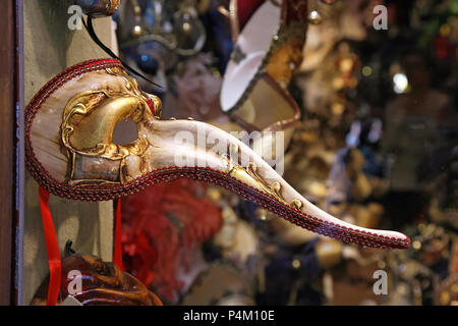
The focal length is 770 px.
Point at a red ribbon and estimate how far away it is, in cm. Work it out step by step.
Pixel: (51, 249)
Opposite edges: (42, 187), (55, 305)
Size in pixels = sqrt((55 - 42)^2 + (305 - 187)^2) = 119 px
Actual size ≈ 9.1 cm
Distance from the camera = focal length * actual size / size in pixels = 770 * 9.1 / 119 = 58.9 cm
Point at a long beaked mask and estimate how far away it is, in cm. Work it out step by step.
Pixel: (154, 154)
Opposite edges: (25, 111), (407, 239)
Size in pixels = sqrt((407 - 25)^2 + (239 - 111)^2) = 403 px
Actual size ≈ 30.1 cm
Distance from the camera = focal length * actual size / size in pixels = 770 * 30.1 / 403 = 57.5 cm
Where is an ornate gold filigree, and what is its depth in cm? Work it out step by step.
Pixel: (101, 125)
Opposite edges: (70, 180), (135, 80)
Size in pixels = sqrt((135 - 70)^2 + (180 - 80)^2) = 119 px
Actual size ≈ 8.8 cm
Distance from the camera = focal length * actual size / size in pixels = 770 * 8.8 / 119 = 56.9 cm
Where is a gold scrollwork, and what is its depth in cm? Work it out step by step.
Pixel: (255, 179)
Opposite edges: (221, 159), (301, 207)
Size in pixels = sqrt((301 - 221)^2 + (207 - 159)^2) = 93 px
Actual size ≈ 7.0 cm
Distance from the camera = focal length * actual size / size in pixels = 770 * 7.0 / 93 = 58.0 cm
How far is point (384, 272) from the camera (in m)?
0.794
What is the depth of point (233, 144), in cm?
58.3
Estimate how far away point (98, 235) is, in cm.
68.3
